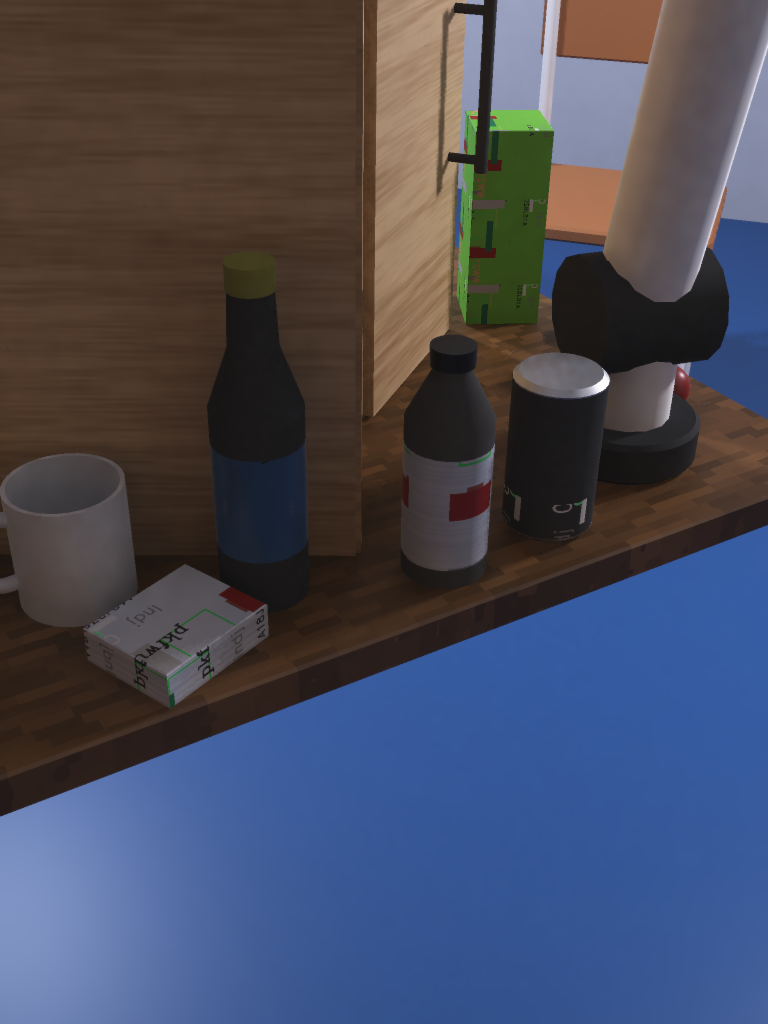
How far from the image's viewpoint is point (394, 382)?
3.436ft

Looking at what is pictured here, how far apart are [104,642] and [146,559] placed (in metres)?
0.125

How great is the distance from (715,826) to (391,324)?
3.223ft

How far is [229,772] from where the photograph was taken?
172.6 cm

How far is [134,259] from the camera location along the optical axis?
72.7 centimetres

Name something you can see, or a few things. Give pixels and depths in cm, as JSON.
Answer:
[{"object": "box", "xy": [176, 634], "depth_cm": 72.7}, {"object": "can", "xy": [554, 445], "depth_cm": 81.7}]

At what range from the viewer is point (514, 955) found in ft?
4.830

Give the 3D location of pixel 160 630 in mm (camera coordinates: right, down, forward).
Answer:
(-136, 72, 730)

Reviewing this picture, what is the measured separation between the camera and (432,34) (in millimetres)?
954

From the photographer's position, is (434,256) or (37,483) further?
(434,256)

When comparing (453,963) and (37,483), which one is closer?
(37,483)

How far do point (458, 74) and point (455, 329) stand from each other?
243 millimetres

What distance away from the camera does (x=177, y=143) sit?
2.263ft

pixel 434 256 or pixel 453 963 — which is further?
pixel 453 963

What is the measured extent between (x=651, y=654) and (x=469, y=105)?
2.437m

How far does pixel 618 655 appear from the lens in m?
1.960

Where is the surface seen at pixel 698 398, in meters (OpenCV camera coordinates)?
(0.277, -0.100, 1.058)

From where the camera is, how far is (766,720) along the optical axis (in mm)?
1834
